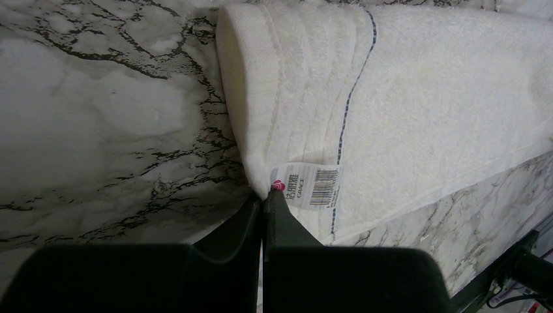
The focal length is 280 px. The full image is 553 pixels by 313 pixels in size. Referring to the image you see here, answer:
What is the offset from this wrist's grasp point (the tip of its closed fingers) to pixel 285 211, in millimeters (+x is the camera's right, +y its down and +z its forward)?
(10, 1, -41)

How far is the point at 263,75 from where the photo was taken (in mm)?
110

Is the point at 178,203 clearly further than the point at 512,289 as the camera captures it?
No

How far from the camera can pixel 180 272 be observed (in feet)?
0.106

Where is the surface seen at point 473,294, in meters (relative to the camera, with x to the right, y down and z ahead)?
(0.345, 0.238, 0.495)

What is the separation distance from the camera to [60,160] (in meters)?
0.099

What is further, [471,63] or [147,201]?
[471,63]

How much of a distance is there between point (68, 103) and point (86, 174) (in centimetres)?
2.7

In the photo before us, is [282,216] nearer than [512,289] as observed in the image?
Yes

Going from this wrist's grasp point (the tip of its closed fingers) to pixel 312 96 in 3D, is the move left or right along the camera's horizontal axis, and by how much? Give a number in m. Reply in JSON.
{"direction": "right", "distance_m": 0.023}

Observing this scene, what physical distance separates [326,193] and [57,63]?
0.133 meters

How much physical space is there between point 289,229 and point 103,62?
0.085 meters

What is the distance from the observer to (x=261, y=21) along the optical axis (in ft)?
0.347

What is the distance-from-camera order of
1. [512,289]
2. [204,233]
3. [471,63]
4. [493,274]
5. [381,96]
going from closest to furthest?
[204,233]
[381,96]
[471,63]
[493,274]
[512,289]

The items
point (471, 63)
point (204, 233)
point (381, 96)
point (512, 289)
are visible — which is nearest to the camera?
point (204, 233)

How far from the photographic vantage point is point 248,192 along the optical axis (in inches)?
5.89

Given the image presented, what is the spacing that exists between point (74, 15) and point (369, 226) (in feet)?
0.662

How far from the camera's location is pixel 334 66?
12.9cm

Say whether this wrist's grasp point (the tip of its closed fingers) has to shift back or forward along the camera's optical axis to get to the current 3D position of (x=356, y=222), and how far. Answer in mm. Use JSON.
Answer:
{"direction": "forward", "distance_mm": 48}

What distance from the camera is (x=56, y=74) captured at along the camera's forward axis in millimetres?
90

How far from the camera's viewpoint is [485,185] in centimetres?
33.9

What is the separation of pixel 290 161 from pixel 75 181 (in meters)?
0.092

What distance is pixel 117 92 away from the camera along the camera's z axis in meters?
0.101

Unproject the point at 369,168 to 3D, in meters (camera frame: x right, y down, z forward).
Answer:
(0.059, 0.006, 0.183)

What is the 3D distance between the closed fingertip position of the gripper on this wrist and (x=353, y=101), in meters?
0.070

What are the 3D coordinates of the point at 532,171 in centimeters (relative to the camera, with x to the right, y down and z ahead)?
(39.3, 1.8, 43.4)

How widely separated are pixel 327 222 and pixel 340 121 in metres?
0.067
